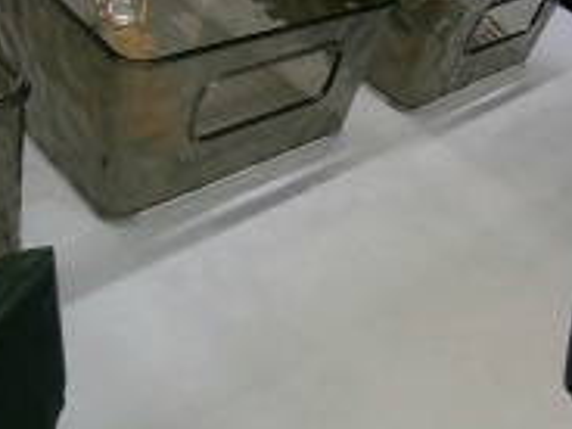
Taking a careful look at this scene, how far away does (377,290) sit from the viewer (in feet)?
0.94

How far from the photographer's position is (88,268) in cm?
25.3

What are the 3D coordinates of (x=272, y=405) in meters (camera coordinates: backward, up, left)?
(-0.232, -0.066, 0.005)

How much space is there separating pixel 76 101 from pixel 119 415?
0.12m

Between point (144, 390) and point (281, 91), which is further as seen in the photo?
point (281, 91)

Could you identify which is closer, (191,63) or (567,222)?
(191,63)

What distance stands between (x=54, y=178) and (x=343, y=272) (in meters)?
0.13

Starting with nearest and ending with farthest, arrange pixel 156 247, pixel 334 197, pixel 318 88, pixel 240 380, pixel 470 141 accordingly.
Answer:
1. pixel 240 380
2. pixel 156 247
3. pixel 334 197
4. pixel 318 88
5. pixel 470 141

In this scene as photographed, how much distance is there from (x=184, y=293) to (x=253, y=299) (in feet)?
0.09

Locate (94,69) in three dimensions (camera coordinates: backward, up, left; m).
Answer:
(-0.233, 0.050, 0.066)

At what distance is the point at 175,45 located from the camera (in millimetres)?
379

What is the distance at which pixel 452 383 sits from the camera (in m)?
0.26

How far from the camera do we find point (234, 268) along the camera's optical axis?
0.896 ft

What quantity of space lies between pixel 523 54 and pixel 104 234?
1.083 ft

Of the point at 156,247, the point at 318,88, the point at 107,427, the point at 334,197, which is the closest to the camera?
the point at 107,427

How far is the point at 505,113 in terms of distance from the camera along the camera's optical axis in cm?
42.7

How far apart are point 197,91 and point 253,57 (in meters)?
0.03

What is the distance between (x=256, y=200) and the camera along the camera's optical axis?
30.6cm

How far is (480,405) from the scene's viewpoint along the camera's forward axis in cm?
25.7

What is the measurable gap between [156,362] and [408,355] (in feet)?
0.32

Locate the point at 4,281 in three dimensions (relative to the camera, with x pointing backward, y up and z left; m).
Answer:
(-0.084, -0.008, 0.036)

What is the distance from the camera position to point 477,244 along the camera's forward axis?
0.33 meters
